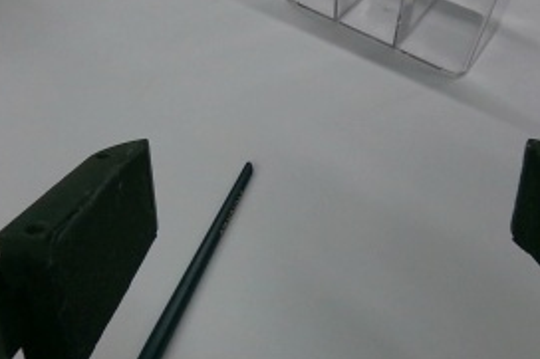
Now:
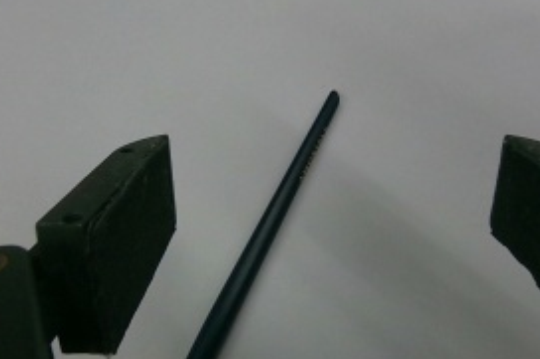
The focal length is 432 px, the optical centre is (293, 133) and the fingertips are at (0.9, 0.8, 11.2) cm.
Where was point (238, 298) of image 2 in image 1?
[169, 330]
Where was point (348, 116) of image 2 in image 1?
[261, 181]
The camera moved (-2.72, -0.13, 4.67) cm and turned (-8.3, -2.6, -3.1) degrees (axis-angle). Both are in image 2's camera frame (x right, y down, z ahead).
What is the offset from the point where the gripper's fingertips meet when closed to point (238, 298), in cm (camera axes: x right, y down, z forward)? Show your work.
Match in image 1: (169, 330)
Lens distortion: small
With the camera's turn undone = (169, 330) rotated by (8.3, 2.6, 3.1) degrees = (188, 251)
Parallax in x = 188 - 238 = -50 px
Pixels from centre = 188 - 293 = -105 px
Depth = (focal length · move right - pixels from centre · move ahead) / parallax = (432 · (-2.72) - (-105) · 4.67) / (-50) = (-1175.04 - (-490.35)) / (-50) = -684.69 / (-50) = 13.7 cm
Right of the camera = (x - centre x) · depth / focal length = (238 - 293) · 13.7 / 432 = -1.7 cm
Down from the camera = (y - centre y) · depth / focal length = (298 - 133) · 13.7 / 432 = 5.2 cm
Offset = (right, down, depth) - fingertips = (-1.7, 5.2, 13.7) - (0.9, 0.8, 11.2) = (-2.6, 4.4, 2.5) cm
If I closed now, would that point be between the fingertips? no
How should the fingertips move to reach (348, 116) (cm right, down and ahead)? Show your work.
Match in image 1: (261, 181)
Lens distortion: small
With the camera's turn undone = (261, 181) rotated by (8.3, 2.6, 3.1) degrees = (280, 117)
Parallax in x = 280 - 348 = -68 px
Pixels from centre = 280 - 293 = -13 px
Depth = (focal length · move right - pixels from centre · move ahead) / parallax = (432 · (-2.72) - (-13) · 4.67) / (-68) = (-1175.04 - (-60.71)) / (-68) = -1114.33 / (-68) = 16.4 cm
Right of the camera = (x - centre x) · depth / focal length = (348 - 293) · 16.4 / 432 = 2.1 cm
Down from the camera = (y - centre y) · depth / focal length = (116 - 133) · 16.4 / 432 = -0.6 cm
Offset = (right, down, depth) - fingertips = (2.1, -0.6, 16.4) - (0.9, 0.8, 11.2) = (1.2, -1.4, 5.2) cm
If I closed now, would that point be between the fingertips? no
